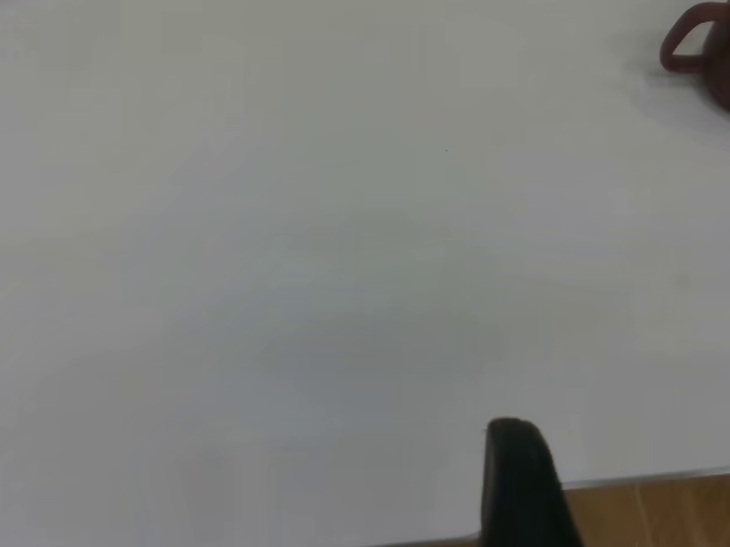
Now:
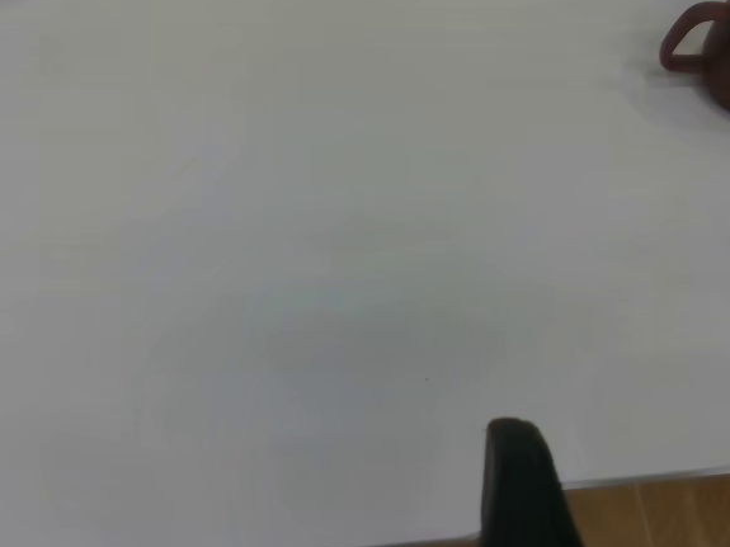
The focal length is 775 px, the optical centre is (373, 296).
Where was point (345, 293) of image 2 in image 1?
[347, 293]
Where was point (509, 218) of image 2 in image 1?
[510, 219]
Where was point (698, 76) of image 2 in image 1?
[699, 77]
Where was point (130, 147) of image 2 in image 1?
[131, 148]
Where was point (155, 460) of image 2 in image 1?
[157, 459]
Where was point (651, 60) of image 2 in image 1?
[652, 60]
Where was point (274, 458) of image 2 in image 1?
[276, 458]
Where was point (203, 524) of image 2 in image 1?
[205, 524]
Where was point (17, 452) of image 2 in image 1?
[18, 452]
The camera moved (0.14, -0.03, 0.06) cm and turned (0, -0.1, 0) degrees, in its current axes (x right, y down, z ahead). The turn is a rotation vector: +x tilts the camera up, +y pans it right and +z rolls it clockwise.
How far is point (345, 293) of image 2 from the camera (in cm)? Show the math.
In image 1: (347, 293)
Lens distortion: small
Corrected for the turn = (347, 293) rotated by (0, 0.1, 0) degrees = (348, 293)
Parallax in x = 348 - 345 = 3 px, too small to triangulate
Estimated depth ≈ 47.9 cm
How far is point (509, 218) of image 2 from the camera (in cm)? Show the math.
In image 1: (510, 219)
Lens distortion: small
Corrected for the turn = (510, 219) rotated by (0, 0.1, 0) degrees = (511, 219)
Parallax in x = 511 - 509 = 2 px, too small to triangulate
Estimated depth ≈ 49.6 cm
